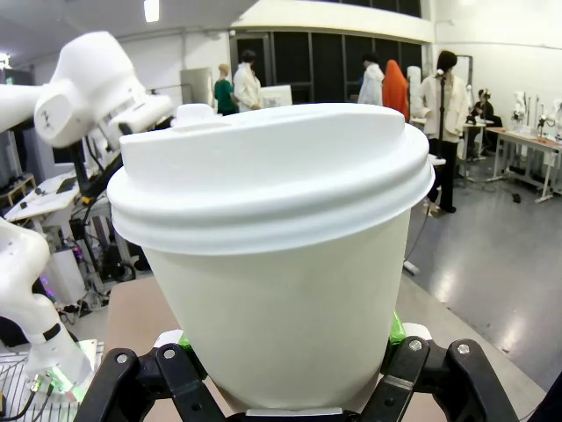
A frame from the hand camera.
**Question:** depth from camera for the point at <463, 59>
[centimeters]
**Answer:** about 507.6 centimeters

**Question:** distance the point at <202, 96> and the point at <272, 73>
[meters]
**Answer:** about 1.422 meters

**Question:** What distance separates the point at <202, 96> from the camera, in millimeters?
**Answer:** about 5610 millimeters

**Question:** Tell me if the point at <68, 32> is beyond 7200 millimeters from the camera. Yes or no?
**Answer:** no

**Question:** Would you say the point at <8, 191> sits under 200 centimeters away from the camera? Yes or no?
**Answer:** no

